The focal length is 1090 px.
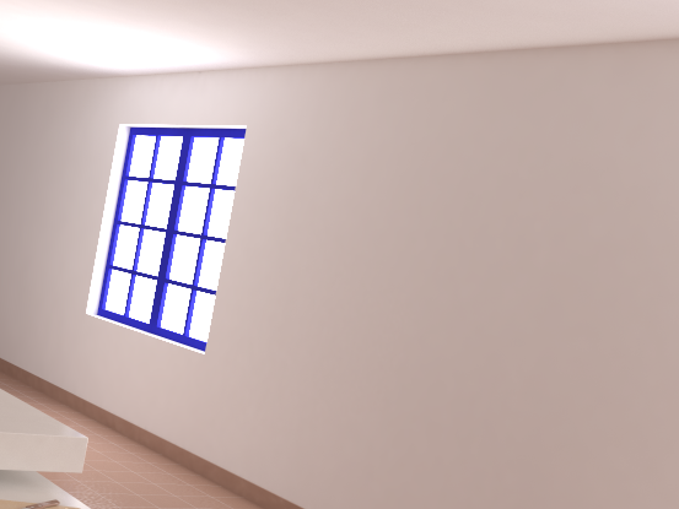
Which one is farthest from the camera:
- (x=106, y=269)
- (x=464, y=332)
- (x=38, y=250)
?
(x=38, y=250)

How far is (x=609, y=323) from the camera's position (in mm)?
4442

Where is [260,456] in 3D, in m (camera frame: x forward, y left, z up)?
(6.07, 0.44, -1.14)

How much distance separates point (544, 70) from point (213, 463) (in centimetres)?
303

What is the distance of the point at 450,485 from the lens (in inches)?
195

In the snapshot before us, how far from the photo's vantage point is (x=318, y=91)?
619 centimetres

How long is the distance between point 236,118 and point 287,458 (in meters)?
2.19

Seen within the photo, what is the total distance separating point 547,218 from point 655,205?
52 cm

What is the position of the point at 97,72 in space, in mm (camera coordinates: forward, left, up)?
(8128, 1814, 1362)

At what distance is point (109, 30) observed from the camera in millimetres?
6297

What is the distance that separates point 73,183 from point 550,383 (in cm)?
503

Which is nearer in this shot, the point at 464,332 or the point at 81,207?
the point at 464,332

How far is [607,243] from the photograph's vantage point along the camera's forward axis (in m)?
4.52

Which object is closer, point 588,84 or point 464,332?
point 588,84

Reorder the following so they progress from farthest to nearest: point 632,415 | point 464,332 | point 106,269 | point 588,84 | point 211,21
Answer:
point 106,269 > point 211,21 > point 464,332 > point 588,84 > point 632,415

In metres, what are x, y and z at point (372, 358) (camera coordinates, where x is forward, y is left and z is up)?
(5.48, -0.16, -0.53)

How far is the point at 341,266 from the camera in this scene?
5.78 m

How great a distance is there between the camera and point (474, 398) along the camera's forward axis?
4925mm

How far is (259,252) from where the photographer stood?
6389 mm

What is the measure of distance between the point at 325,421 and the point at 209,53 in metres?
2.33

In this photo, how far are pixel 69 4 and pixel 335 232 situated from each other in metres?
1.86

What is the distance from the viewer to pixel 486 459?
4.81 metres

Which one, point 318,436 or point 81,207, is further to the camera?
point 81,207
